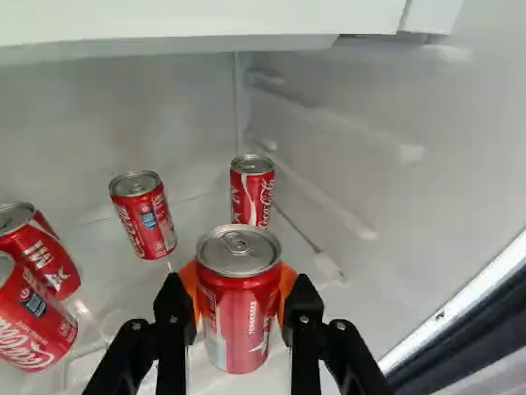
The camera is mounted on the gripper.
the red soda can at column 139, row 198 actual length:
11 cm.
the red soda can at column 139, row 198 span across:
5 cm.
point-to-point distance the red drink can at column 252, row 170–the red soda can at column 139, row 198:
13 cm.
